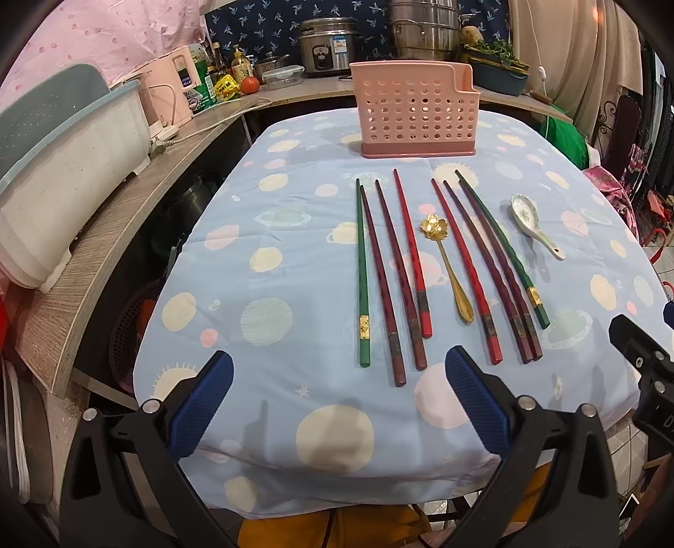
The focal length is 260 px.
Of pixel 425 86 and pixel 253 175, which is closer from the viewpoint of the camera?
pixel 425 86

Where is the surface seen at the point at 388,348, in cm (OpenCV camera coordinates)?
(3.8, 5.5, 18.2)

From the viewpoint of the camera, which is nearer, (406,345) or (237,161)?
(406,345)

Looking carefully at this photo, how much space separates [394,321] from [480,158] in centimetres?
31.2

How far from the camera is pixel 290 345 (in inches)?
7.66

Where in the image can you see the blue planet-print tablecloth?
(294,261)

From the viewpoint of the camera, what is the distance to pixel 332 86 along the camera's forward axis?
63.5cm

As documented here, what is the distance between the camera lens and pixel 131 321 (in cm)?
48.3

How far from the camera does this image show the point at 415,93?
271 millimetres

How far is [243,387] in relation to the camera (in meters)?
0.175

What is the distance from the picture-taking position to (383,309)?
0.203m

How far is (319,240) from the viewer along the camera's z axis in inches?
10.29

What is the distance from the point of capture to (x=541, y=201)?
0.836ft

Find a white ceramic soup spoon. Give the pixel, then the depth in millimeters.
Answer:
[531,223], 231 millimeters

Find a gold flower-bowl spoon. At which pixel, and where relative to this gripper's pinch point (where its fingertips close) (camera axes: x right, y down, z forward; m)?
(458, 298), offset (0.100, -0.015, 0.065)

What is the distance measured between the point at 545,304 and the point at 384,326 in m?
0.152

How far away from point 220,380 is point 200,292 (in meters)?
0.173

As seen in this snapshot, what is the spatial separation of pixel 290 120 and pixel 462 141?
425 millimetres

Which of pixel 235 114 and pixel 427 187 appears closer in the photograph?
pixel 427 187

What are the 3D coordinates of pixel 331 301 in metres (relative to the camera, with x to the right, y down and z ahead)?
(-0.005, 0.023, 0.214)
